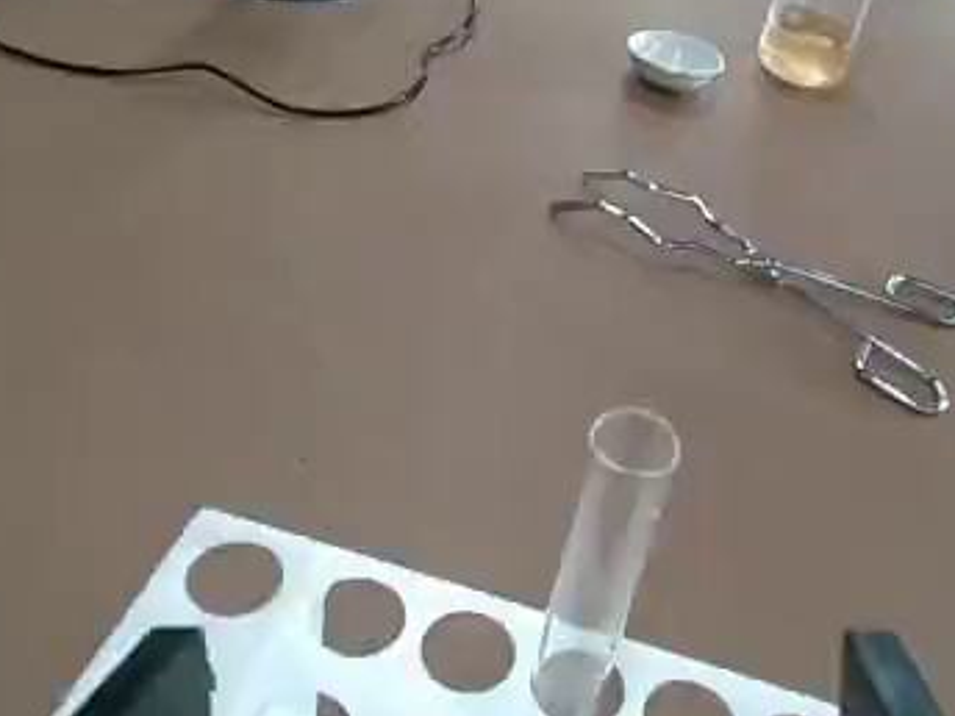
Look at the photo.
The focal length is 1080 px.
> If I want the fingers aimed exactly at the test tube near (634,448), how do I shift them without going forward?
0.7 inches to the right and 0.5 inches up to line up with the test tube near (634,448).
> What is the projected distance from the fingertips to the test tube near (634,448) along the approach direction?
2.5 inches along the approach axis.
